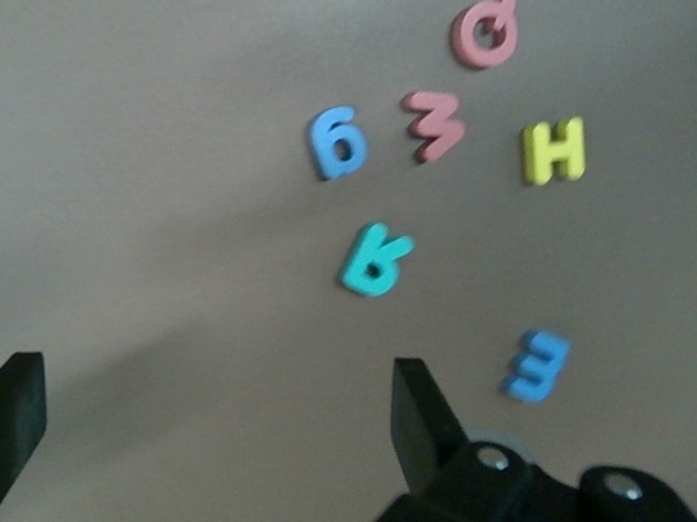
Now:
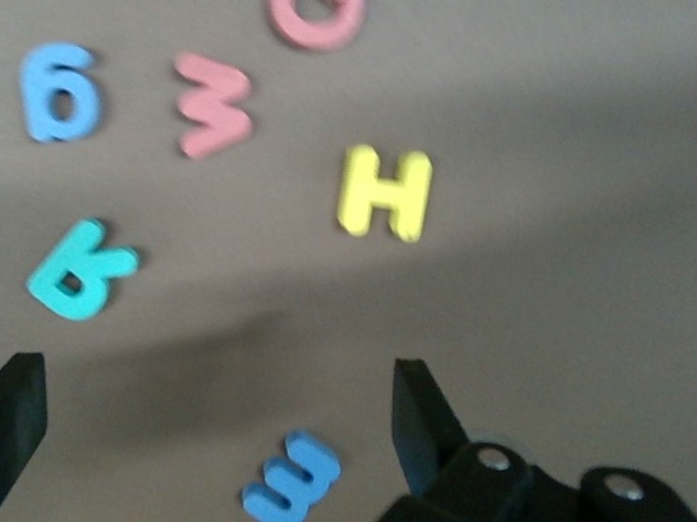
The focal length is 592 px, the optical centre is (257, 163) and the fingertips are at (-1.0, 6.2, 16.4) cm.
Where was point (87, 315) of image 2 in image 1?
[387, 289]
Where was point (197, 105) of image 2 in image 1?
[427, 125]
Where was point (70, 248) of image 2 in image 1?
[368, 245]
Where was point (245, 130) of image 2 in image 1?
[459, 133]
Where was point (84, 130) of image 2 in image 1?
[359, 163]
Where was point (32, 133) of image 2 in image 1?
[327, 174]
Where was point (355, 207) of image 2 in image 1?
[541, 166]
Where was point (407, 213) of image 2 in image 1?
[573, 160]
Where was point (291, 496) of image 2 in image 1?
[542, 375]
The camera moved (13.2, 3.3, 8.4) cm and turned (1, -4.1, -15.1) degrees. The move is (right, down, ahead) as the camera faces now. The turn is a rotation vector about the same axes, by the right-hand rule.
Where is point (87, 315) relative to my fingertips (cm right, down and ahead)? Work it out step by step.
Same point in image 1: (387, 289)
Lens distortion: small
Corrected for the turn = (387, 289) rotated by (-1, 4.1, 15.1) degrees = (393, 338)
Parallax in x = 393 - 87 = 306 px
Pixels from centre = 393 - 257 = 136 px
Depth = (focal length * move right - pixels from centre * move ahead) / parallax = (592 * 13.2 - 136 * 8.4) / 306 = (7814.4 - 1142.4) / 306 = 6672 / 306 = 21.8 cm
Right of the camera = (x - centre x) * depth / focal length = (87 - 257) * 21.8 / 592 = -6.3 cm
Down from the camera = (y - centre y) * depth / focal length = (315 - 163) * 21.8 / 592 = 5.6 cm
Offset = (right, down, depth) - fingertips = (-6.3, 5.6, 21.8) - (-1.0, 6.2, 16.4) = (-5.3, -0.6, 5.4) cm
Would the fingertips close on that exact spot? no
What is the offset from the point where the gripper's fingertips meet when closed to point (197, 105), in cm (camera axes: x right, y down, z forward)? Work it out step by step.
Same point in image 1: (427, 125)
Lens distortion: small
Corrected for the turn = (427, 125) rotated by (-1, 4.1, 15.1) degrees = (476, 187)
Parallax in x = 476 - 197 = 279 px
Pixels from centre = 476 - 257 = 219 px
Depth = (focal length * move right - pixels from centre * move ahead) / parallax = (592 * 13.2 - 219 * 8.4) / 279 = (7814.4 - 1839.6) / 279 = 5974.8 / 279 = 21.4 cm
Right of the camera = (x - centre x) * depth / focal length = (197 - 257) * 21.4 / 592 = -2.2 cm
Down from the camera = (y - centre y) * depth / focal length = (105 - 163) * 21.4 / 592 = -2.1 cm
Offset = (right, down, depth) - fingertips = (-2.2, -2.1, 21.4) - (-1.0, 6.2, 16.4) = (-1.2, -8.3, 5.0) cm
Would the fingertips close on that exact spot? no
